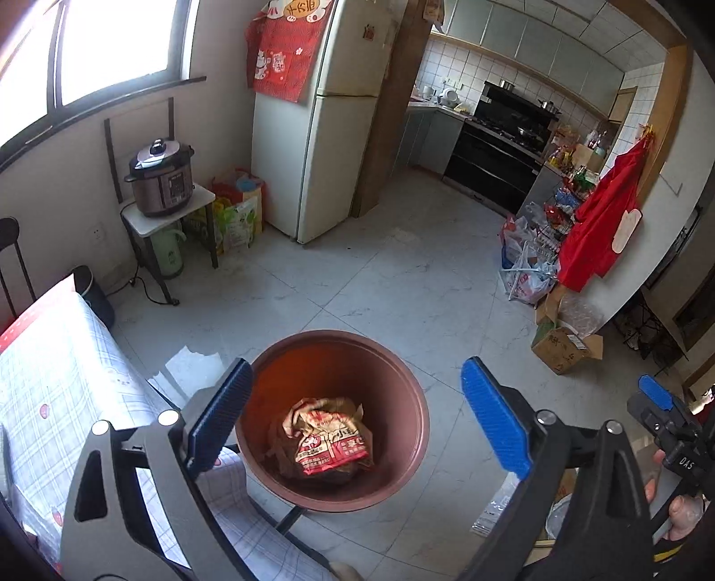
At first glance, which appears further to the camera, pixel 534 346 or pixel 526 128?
pixel 526 128

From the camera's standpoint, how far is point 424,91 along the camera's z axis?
2.465 m

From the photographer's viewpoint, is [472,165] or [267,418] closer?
[267,418]

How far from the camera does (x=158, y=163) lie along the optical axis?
718 millimetres

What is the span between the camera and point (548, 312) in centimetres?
138.0

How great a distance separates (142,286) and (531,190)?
3214mm

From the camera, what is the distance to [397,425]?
391 mm

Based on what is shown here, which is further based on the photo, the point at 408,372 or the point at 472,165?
the point at 472,165

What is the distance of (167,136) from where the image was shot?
94.7cm

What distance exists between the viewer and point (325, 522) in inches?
26.54

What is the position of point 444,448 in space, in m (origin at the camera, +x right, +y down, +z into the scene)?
(0.353, 0.661, 0.947)

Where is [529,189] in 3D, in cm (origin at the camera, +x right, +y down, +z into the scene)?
(173.9, -99.1, 228.2)

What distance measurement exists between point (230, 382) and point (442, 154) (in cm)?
305.4

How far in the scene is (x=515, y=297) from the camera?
1.703 meters

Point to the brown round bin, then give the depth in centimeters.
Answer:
(415, 402), 36.3 centimeters

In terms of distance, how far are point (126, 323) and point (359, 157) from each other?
1.538 m

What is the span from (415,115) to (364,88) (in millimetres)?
1110

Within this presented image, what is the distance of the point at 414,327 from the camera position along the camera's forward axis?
1352mm
